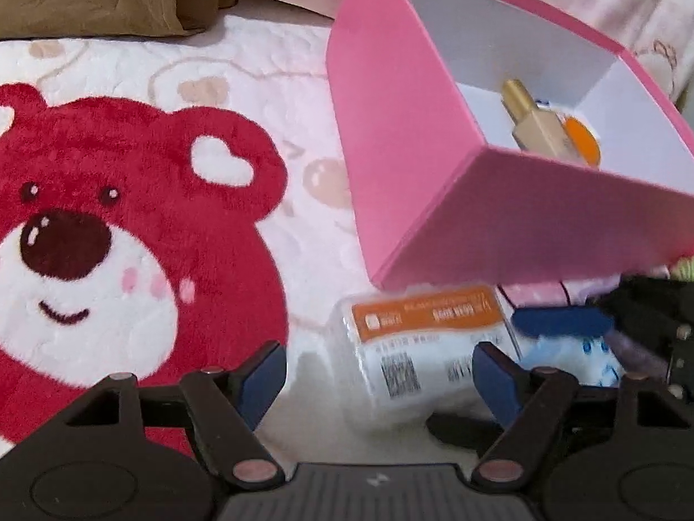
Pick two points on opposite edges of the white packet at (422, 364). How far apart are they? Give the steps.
True size ≈ 5.4 cm
Edges: (409, 293), (431, 411)
Apparent size = sqrt((431 - 409)^2 + (411 - 293)^2) = 120 px
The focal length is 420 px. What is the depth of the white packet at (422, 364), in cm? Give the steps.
Distance = focal length * true size / apparent size = 420 * 5.4 / 120 = 18.9 cm
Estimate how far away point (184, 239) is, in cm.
19.2
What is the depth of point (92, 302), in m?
0.16
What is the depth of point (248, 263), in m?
0.20
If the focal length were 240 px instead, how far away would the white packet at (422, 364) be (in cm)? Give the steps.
Distance = focal length * true size / apparent size = 240 * 5.4 / 120 = 10.8 cm
